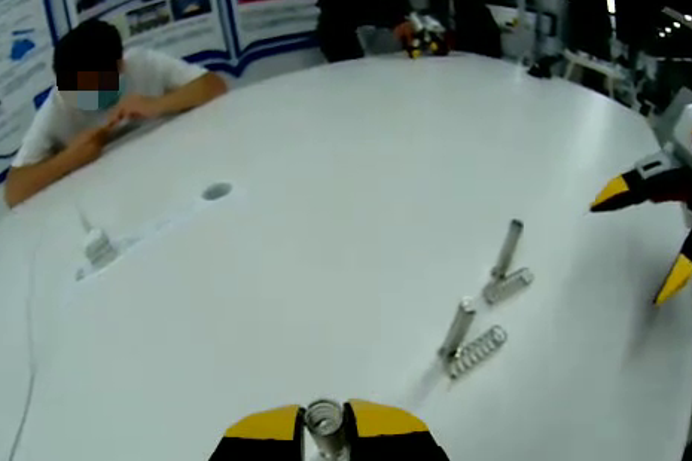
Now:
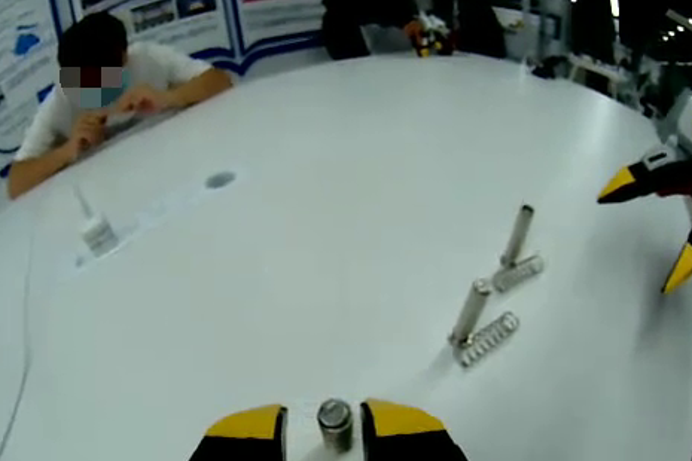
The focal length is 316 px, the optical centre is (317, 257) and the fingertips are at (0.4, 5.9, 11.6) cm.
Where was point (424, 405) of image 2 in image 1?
[409, 408]
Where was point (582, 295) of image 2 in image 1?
[573, 305]
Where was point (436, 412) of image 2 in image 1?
[419, 414]
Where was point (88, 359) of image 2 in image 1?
[94, 372]
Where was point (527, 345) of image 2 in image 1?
[516, 357]
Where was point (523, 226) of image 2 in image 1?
[512, 240]
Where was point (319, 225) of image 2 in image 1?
[314, 237]
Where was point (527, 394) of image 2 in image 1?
[515, 405]
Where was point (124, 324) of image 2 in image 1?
[127, 338]
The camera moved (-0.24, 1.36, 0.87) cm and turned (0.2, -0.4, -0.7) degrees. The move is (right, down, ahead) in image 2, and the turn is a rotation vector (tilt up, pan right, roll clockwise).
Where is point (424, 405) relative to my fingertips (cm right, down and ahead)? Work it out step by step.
In image 1: (409, 408)
Lens distortion: too large to triangulate
Depth by eye ≈ 16.6 cm
Right of the camera ≈ 6.4 cm
Down from the camera ≈ 8.8 cm
From the fingertips = (right, down, depth) − fingertips = (6.4, 8.8, 16.6) − (0.4, 5.9, 11.6) = (6.0, 2.9, 5.0) cm
Would the fingertips close on that exact spot? no
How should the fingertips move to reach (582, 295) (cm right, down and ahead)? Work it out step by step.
In image 1: (573, 305)
Lens distortion: too large to triangulate
Depth by eye ≈ 19.9 cm
Right of the camera ≈ 22.7 cm
Down from the camera ≈ 3.3 cm
From the fingertips = (right, down, depth) − fingertips = (22.7, 3.3, 19.9) − (0.4, 5.9, 11.6) = (22.3, -2.6, 8.3) cm
Would the fingertips close on that exact spot? no
